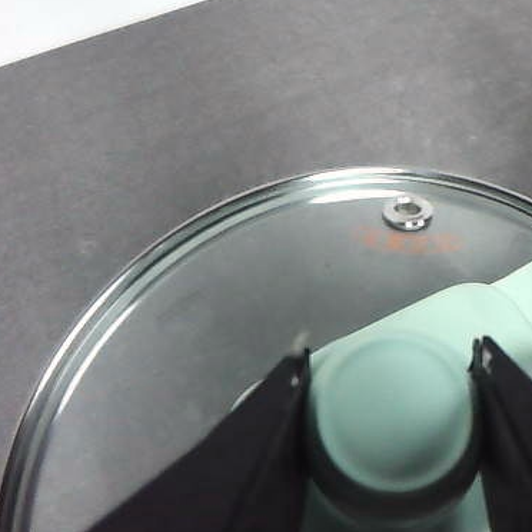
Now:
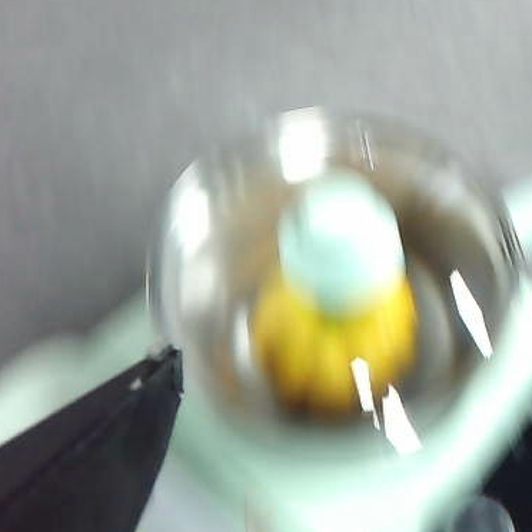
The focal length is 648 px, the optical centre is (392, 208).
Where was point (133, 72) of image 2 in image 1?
[511, 57]
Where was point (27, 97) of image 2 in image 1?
[421, 57]
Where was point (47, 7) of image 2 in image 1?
out of view
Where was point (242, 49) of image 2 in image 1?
out of view
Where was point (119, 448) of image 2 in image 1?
on the gripper
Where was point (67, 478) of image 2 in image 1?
on the gripper
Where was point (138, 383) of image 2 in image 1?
on the gripper
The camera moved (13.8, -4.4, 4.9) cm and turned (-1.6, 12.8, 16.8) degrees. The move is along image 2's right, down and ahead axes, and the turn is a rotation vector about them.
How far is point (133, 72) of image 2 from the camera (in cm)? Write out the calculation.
Match in image 1: (511, 57)
Lens distortion: small
Without the rotation = (511, 57) rotated by (1.6, -12.8, -16.8) degrees = (316, 32)
Shift in x = 316 − 133 = 183 px
Pixels from centre = 316 − 392 = -76 px
Depth = (focal length × move right − pixels from centre × move ahead) / shift = (648 × 13.8 − (-76) × 4.9) / 183 = (8942.4 − (-372.4)) / 183 = 9314.8 / 183 = 50.9 cm
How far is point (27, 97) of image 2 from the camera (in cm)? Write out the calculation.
Match in image 1: (421, 57)
Lens distortion: small
Without the rotation = (421, 57) rotated by (1.6, -12.8, -16.8) degrees = (227, 54)
Shift in x = 227 − 27 = 200 px
Pixels from centre = 227 − 392 = -165 px
Depth = (focal length × move right − pixels from centre × move ahead) / shift = (648 × 13.8 − (-165) × 4.9) / 200 = (8942.4 − (-808.5)) / 200 = 9750.9 / 200 = 48.8 cm
